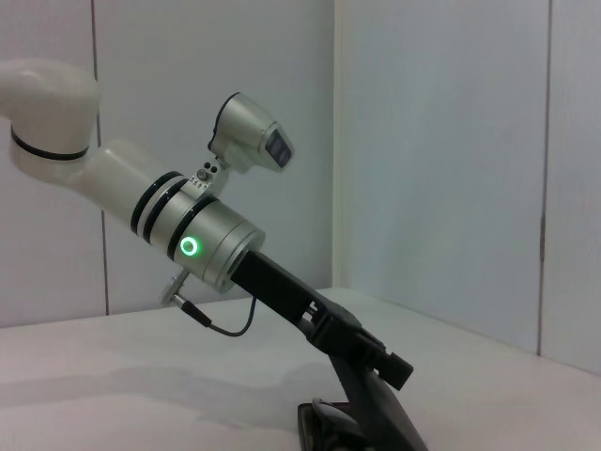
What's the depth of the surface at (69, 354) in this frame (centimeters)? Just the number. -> 65.9
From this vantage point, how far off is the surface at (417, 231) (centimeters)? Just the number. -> 83.2
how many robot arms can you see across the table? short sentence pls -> There is one robot arm in view.
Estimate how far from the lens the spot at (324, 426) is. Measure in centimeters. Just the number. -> 44.7
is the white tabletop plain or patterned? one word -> Plain
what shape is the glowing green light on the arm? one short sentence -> The green light is ring-shaped.
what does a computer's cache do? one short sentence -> A cache keeps frequently used data close at hand so it can be accessed faster.
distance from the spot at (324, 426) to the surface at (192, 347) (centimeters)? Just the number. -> 28.8
